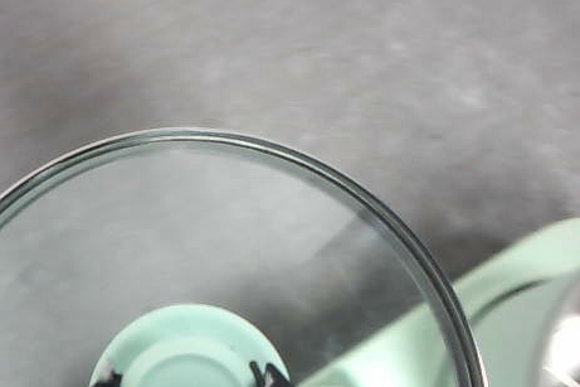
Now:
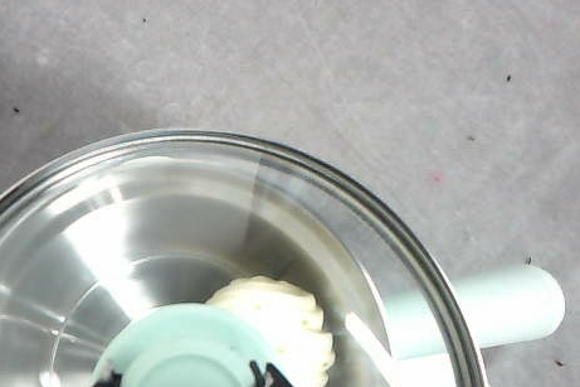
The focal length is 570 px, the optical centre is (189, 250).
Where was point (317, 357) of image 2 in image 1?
out of view
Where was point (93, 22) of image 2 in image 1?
[523, 79]
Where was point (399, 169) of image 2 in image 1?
out of view
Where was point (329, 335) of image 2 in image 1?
out of view
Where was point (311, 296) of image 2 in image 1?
out of view
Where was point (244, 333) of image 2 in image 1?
moved
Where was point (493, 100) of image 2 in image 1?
out of view
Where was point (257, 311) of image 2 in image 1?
out of view
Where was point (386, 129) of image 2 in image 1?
out of view
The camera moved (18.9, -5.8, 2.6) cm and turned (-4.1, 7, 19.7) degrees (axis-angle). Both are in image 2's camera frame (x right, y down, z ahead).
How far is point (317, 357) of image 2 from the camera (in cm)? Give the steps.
Same point in image 1: out of view, so can't triangulate
Estimated depth ≈ 17.6 cm
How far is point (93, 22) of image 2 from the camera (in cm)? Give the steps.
Same point in image 1: (523, 79)
Lens distortion: small
With the camera's turn undone = (523, 79) rotated by (4.1, -7, -19.7) degrees = (365, -45)
Shift in x = 365 - 93 = 272 px
Pixels from centre = 365 - 189 = 176 px
Depth = (focal length · move right - pixels from centre · move ahead) / shift = (570 · 18.9 - 176 · 2.6) / 272 = (10773 - 457.6) / 272 = 10315.4 / 272 = 37.9 cm
